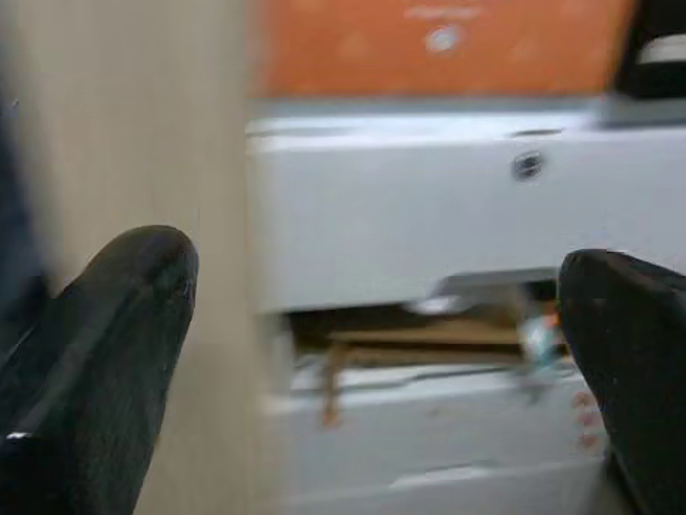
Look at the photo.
Between pixel (685, 357) and pixel (385, 193), the one that lies farther from the camera is pixel (385, 193).
Between pixel (446, 300) and pixel (666, 493), the one that lies farther from the camera is pixel (446, 300).
Between pixel (290, 343) and pixel (625, 306), the one that lies farther from the camera is pixel (290, 343).
Pixel (304, 263) is at a depth of 48.8 centimeters.
The real-world distance between pixel (685, 357) and pixel (446, 300) is approximately 49.1 centimeters.
The straight-line distance between pixel (385, 193) and pixel (625, 306) is 38.9 centimeters.
